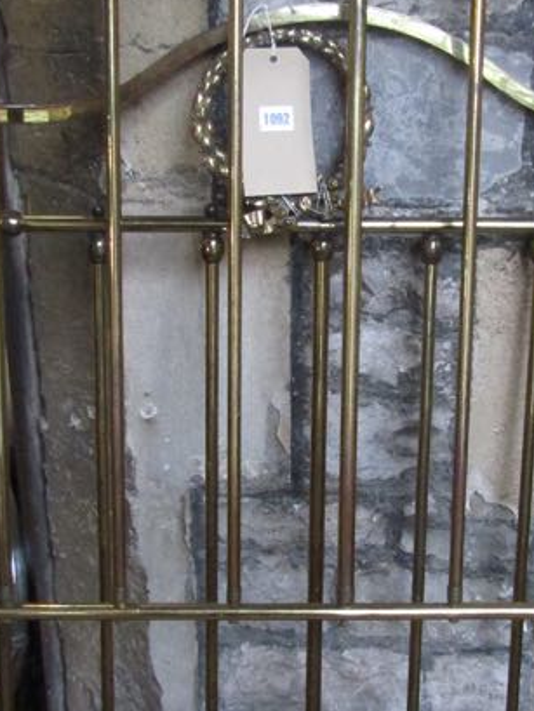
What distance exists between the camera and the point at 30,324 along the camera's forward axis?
4.77 ft

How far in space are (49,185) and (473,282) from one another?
1.66ft

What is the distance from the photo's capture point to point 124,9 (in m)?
1.25

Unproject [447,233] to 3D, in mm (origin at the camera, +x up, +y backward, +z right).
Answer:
(121, -1239, 181)

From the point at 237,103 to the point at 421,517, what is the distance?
1.45 feet

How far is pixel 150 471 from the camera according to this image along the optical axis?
140 cm

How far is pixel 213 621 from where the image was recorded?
120 cm

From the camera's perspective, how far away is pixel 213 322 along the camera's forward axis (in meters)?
1.22

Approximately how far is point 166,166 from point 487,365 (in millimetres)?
401

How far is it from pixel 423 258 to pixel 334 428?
231mm

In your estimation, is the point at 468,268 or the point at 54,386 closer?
the point at 468,268

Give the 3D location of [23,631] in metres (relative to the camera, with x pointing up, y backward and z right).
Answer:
(-0.40, -1.80, -0.35)

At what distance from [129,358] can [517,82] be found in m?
0.50

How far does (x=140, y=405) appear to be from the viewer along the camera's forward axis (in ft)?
4.51

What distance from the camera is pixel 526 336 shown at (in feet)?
4.32

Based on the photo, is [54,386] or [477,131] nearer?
[477,131]

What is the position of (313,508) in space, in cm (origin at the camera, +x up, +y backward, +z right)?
(-15, -122, 5)

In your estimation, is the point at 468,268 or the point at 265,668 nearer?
the point at 468,268

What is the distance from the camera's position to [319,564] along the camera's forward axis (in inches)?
48.3

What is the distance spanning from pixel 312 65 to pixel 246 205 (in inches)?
6.2

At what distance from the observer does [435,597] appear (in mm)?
1415
